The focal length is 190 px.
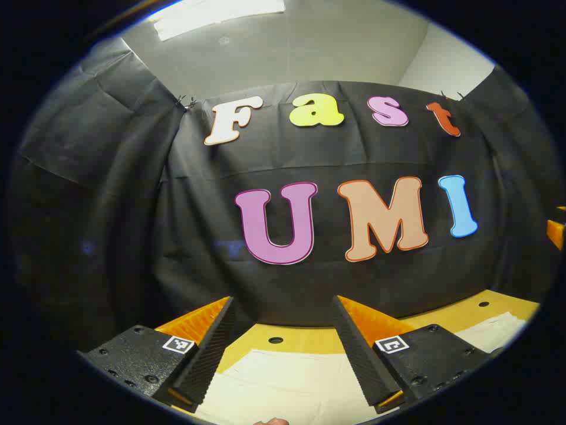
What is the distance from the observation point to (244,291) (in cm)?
72.7

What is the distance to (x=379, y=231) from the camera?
2.091ft

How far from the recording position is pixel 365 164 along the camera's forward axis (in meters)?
0.67

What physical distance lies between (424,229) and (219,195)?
0.87 meters

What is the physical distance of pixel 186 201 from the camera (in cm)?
78.7

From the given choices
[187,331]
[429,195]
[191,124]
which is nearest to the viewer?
[187,331]

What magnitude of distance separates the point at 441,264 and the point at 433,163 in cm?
50.7

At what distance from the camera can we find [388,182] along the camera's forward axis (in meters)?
0.65

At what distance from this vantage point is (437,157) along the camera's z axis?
61.8 centimetres

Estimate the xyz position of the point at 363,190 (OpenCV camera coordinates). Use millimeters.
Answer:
(300, -92, 655)

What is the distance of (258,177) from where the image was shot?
2.359 ft

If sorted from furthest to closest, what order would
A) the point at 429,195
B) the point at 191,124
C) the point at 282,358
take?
the point at 191,124 → the point at 429,195 → the point at 282,358

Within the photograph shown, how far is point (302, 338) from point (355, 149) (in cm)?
86.9

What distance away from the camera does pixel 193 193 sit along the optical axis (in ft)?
2.54

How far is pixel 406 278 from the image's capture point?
1.934 feet

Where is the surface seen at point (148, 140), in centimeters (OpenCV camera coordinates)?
(-66.8, -41.0, 70.1)

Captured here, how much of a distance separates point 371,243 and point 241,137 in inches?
28.92

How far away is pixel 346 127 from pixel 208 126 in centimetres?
66.2

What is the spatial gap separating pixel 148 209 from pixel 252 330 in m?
0.80

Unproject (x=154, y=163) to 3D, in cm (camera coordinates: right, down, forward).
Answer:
(-64.6, -28.1, 75.8)

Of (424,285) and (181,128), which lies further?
(181,128)

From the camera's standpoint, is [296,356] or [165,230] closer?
[296,356]

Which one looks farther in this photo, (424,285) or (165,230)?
(165,230)
